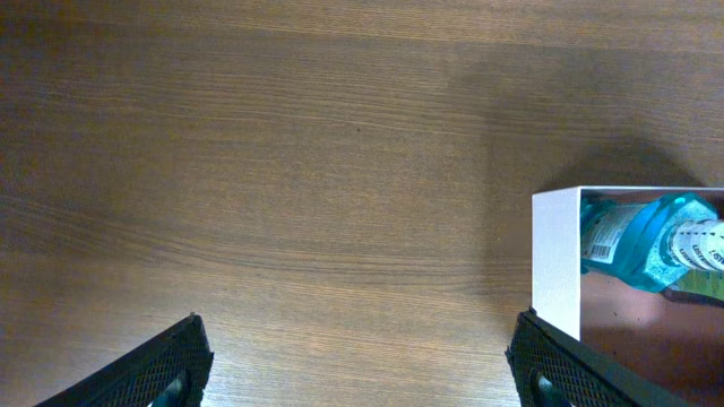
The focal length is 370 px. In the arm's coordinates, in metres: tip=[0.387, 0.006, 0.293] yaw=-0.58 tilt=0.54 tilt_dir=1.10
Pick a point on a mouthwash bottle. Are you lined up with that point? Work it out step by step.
Mouthwash bottle: pixel (649, 241)
Spot straight below the gripper: (379, 257)
Offset right in the picture: about 0.195 m
Offset up in the picture: about 0.023 m
Picture right, in the arm's axes = (cos(yaw), sin(yaw)) = (cos(-0.58), sin(-0.58)) = (0.836, -0.548)
Picture up, in the arm's axes = (-sin(yaw), cos(yaw)) = (0.548, 0.836)
Move = offset right * picture right + offset up * picture up = 0.195 * (0.836, -0.548) + 0.023 * (0.548, 0.836) = (0.176, -0.088) m
Goal = tip + move = (0.387, 0.006) + (0.176, -0.088) = (0.563, -0.082) m
Length of the move = sqrt(0.176^2 + (-0.088)^2) = 0.197 m
Lined up (within 0.02 m)? 0.197 >= 0.02, so no
